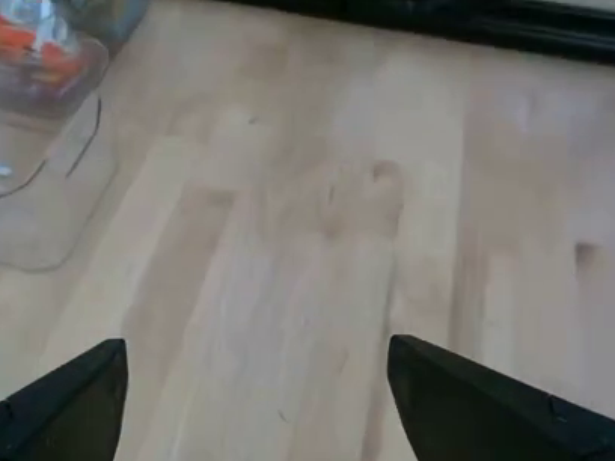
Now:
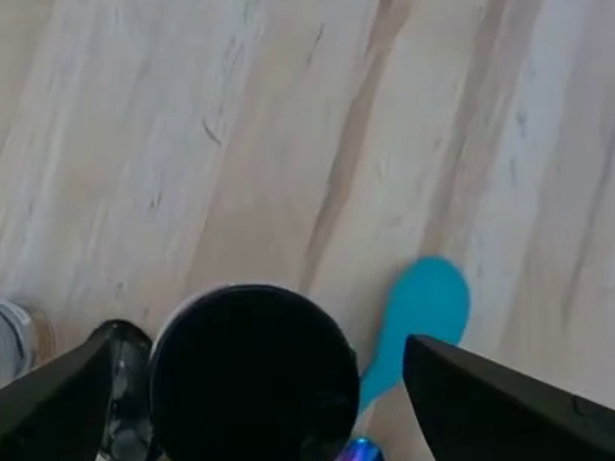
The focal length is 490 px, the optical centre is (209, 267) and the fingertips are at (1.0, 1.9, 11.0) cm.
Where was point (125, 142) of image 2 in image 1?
[227, 422]
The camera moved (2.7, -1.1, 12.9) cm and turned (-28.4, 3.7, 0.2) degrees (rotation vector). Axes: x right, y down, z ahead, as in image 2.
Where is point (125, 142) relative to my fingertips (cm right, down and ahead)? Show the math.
In image 1: (227, 422)
Lens distortion: small
Without the rotation = (227, 422) rotated by (28.4, -3.7, -0.2) degrees = (195, 173)
Shift in x = 195 - 125 = 70 px
Pixels from centre = 195 - 209 = -14 px
Depth = (focal length × move right - pixels from centre × move ahead) / shift = (490 × 2.7 - (-14) × 12.9) / 70 = (1323 - (-180.6)) / 70 = 1503.6 / 70 = 21.5 cm
Right of the camera = (x - centre x) × depth / focal length = (125 - 209) × 21.5 / 490 = -3.7 cm
Down from the camera = (y - centre y) × depth / focal length = (142 - 267) × 21.5 / 490 = -5.5 cm
Offset = (right, down, depth) - fingertips = (-3.7, -5.5, 21.5) - (1.0, 1.9, 11.0) = (-4.7, -7.4, 10.5) cm
Between the fingers? no
